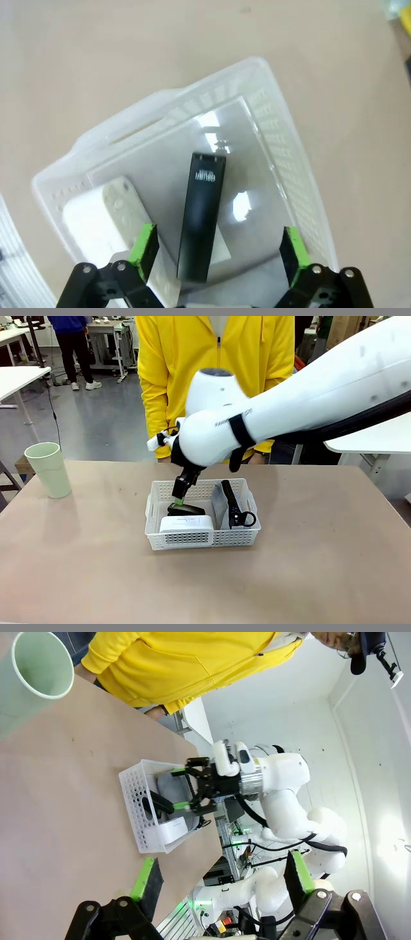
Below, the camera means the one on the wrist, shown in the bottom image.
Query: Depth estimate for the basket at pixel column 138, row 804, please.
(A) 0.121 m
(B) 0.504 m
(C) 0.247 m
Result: B
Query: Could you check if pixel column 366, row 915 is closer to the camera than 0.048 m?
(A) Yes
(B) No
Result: B
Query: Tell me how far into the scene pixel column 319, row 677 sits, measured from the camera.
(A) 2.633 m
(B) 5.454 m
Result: A
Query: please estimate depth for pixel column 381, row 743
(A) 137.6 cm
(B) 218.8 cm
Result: B
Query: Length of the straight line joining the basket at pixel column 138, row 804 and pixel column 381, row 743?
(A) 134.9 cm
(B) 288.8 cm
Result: B
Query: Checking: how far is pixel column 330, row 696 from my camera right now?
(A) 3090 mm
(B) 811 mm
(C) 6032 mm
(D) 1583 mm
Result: A
